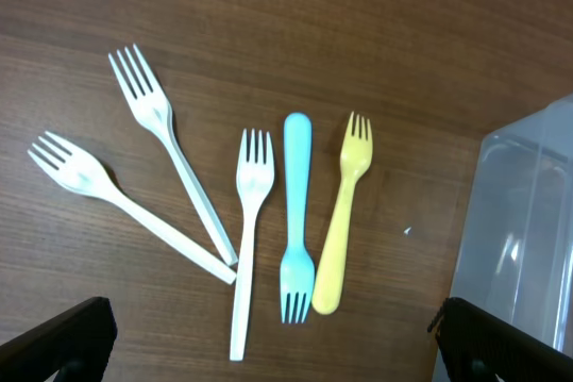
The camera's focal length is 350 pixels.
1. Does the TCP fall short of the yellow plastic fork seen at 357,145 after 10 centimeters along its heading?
Yes
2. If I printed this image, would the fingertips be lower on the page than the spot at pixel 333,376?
No.
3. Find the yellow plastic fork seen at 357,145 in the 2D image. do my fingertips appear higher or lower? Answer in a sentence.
The fingertips are lower in the 2D image.
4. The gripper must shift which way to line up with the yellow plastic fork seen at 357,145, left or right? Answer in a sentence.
With respect to the fingers, the yellow plastic fork seen at 357,145 is located on the right.
